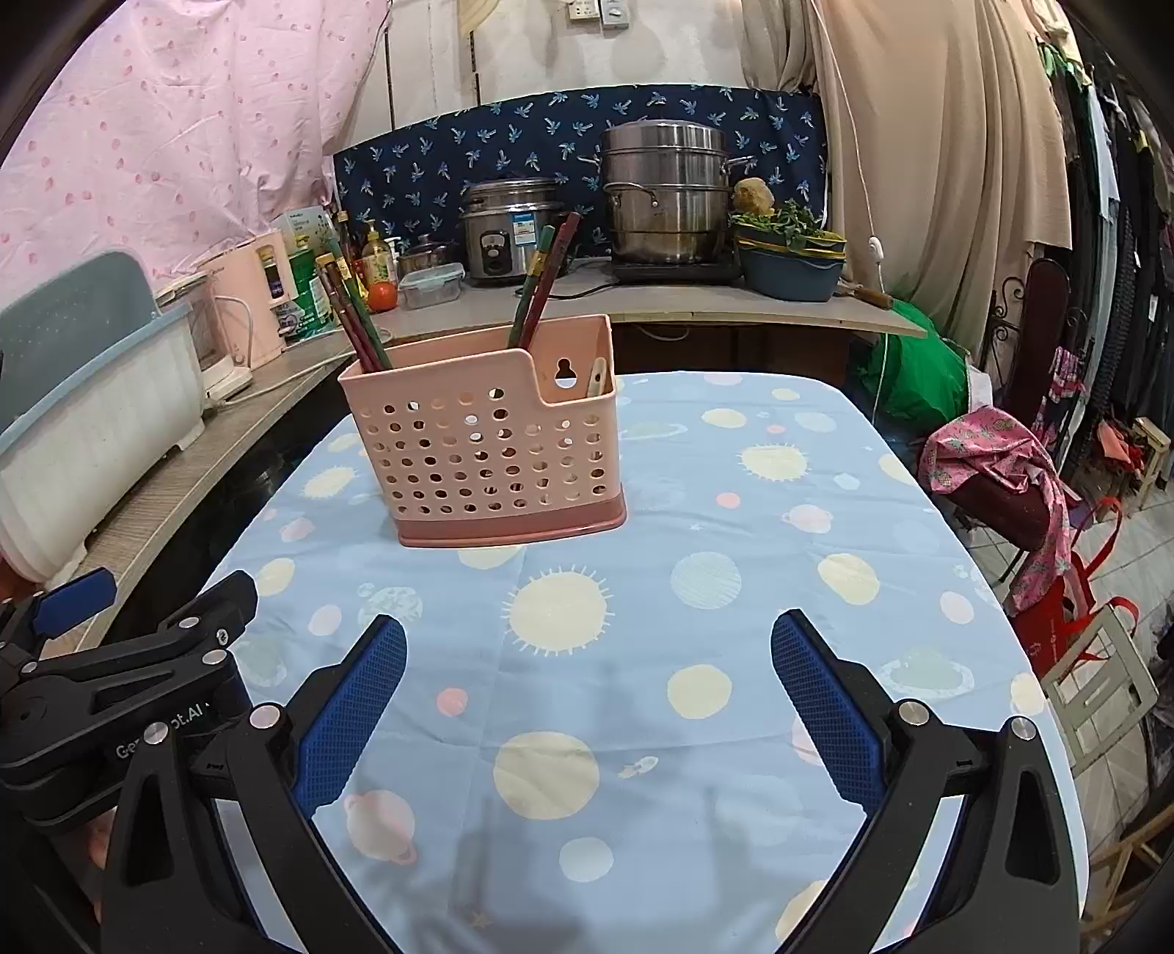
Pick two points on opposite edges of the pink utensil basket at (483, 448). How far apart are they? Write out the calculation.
Actual size ≈ 16.1 cm
Edges: (471, 331), (502, 543)
Size in pixels = sqrt((502 - 471)^2 + (543 - 331)^2) = 214 px
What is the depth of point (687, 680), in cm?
23.4
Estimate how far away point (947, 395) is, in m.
0.803
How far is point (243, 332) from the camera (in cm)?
60.4
